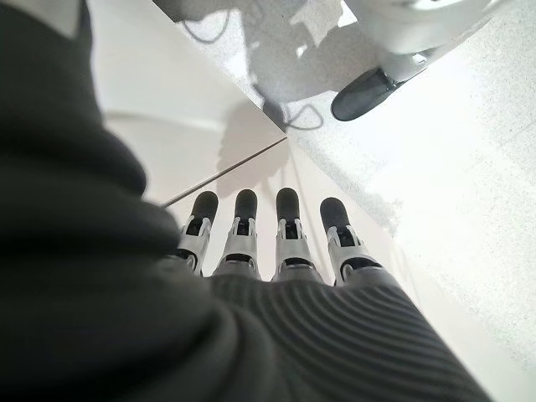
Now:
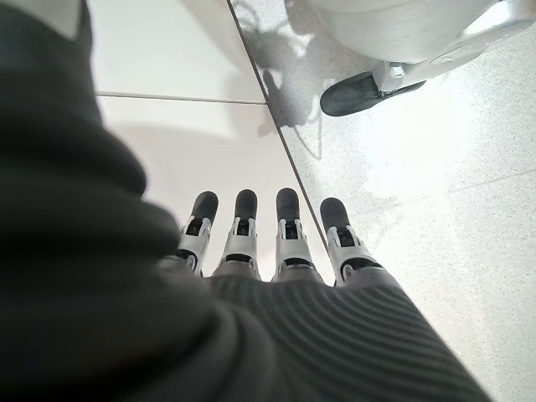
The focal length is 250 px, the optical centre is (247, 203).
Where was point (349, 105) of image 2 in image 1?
[362, 105]
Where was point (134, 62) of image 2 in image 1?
[194, 148]
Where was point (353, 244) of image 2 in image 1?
on the gripper
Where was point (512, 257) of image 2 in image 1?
out of view
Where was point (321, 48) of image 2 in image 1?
[314, 69]
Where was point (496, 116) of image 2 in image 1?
[512, 59]
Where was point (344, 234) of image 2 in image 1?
on the gripper
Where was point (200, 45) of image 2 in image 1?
[223, 110]
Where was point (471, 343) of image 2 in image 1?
out of view
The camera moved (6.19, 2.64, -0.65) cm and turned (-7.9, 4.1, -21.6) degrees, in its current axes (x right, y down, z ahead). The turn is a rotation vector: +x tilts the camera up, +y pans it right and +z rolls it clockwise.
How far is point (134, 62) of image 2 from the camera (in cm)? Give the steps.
Match in image 1: (194, 148)
Lens distortion: small
Corrected for the turn = (194, 148) rotated by (7.9, -4.1, 21.6) degrees = (205, 90)
Disparity in x = 205 - 134 = 71 px
Pixels from centre = 205 - 247 = -42 px
Depth = (focal length * move right - pixels from centre * move ahead) / disparity = (250 * 6.19 - (-42) * (-0.65)) / 71 = (1547.5 - 27.3) / 71 = 1520.2 / 71 = 21.4 cm
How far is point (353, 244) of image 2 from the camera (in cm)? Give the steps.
Match in image 1: it moves with the camera, so can't triangulate
Estimated depth ~ 9.9 cm
